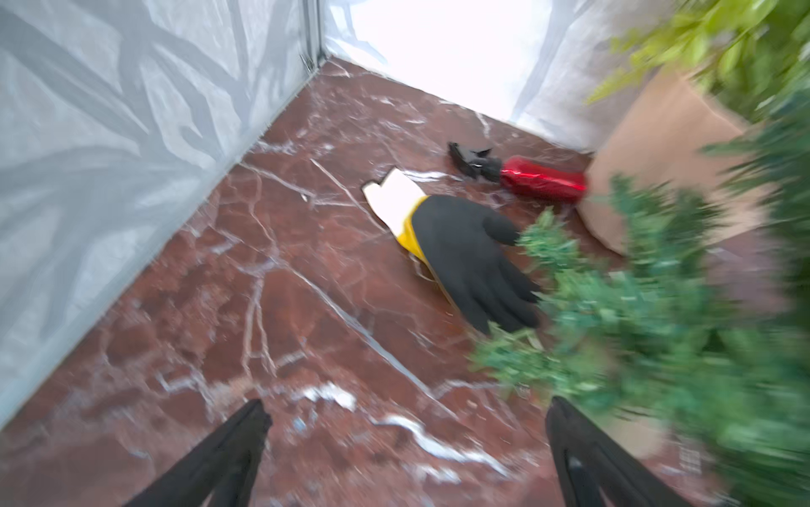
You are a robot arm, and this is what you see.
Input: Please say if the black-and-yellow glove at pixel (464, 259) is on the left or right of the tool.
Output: right
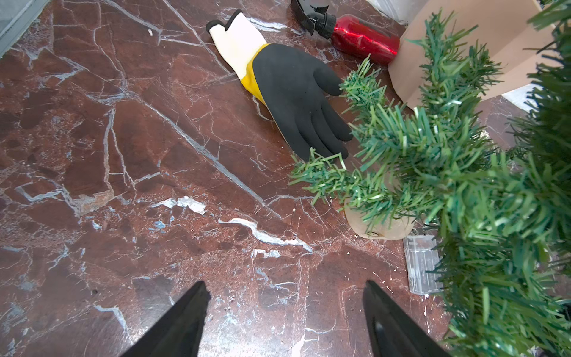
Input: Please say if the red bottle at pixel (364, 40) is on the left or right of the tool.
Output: right
